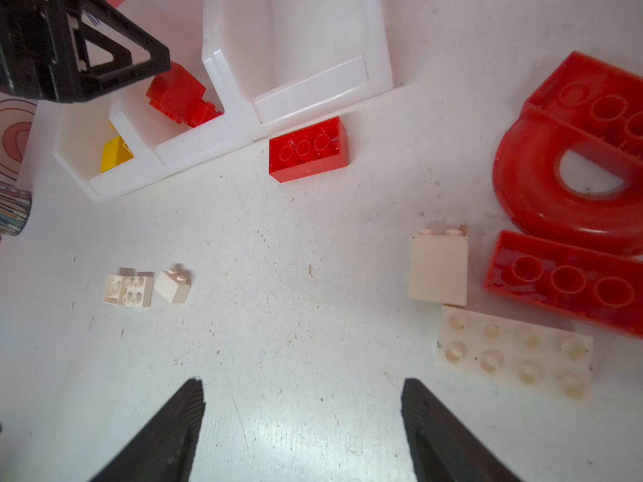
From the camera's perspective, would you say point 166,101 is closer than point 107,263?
Yes

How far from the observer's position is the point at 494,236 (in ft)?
0.583

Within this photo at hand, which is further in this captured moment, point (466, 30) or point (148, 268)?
point (148, 268)

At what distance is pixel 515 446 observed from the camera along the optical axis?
0.156 meters

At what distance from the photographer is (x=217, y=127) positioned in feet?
0.755

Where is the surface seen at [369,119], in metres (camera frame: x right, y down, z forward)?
(0.038, -0.093, 0.225)

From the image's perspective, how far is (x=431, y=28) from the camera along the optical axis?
0.219 metres

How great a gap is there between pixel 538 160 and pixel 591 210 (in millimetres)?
35

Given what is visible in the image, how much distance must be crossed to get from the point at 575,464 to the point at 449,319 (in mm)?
83

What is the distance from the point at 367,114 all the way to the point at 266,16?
0.159 metres

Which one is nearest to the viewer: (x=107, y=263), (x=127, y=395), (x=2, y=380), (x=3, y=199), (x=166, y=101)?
(x=166, y=101)

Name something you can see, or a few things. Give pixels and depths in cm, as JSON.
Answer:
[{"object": "long red brick", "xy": [579, 283], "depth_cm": 14.2}, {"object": "red rectangular brick", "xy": [308, 148], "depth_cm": 21.6}, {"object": "tall white brick", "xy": [439, 267], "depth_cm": 17.1}, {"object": "flat white plate", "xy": [513, 354], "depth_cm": 14.6}]

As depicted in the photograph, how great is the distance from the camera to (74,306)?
341 millimetres

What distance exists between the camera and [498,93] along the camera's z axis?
0.633 ft

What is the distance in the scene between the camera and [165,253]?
29.0 cm

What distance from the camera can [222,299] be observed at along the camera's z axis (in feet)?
0.814

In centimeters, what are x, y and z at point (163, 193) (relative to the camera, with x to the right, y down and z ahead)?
(-19.1, -5.4, 31.0)

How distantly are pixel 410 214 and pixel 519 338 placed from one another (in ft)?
0.299
